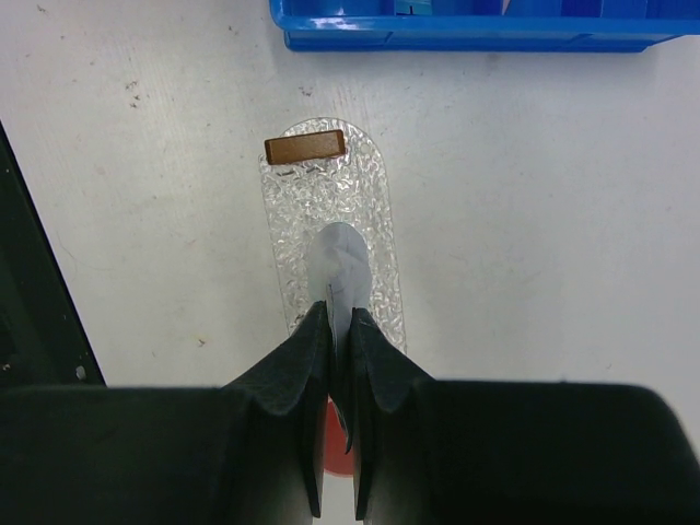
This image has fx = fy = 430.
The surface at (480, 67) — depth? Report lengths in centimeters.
39.6 centimeters.
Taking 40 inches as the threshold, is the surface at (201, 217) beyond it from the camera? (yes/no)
No.
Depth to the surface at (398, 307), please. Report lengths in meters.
0.444 meters.
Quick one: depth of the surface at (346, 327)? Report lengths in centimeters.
12.7 centimeters.
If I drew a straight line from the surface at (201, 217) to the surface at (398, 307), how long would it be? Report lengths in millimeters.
214 millimeters.
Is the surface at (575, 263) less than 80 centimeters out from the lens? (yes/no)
Yes.
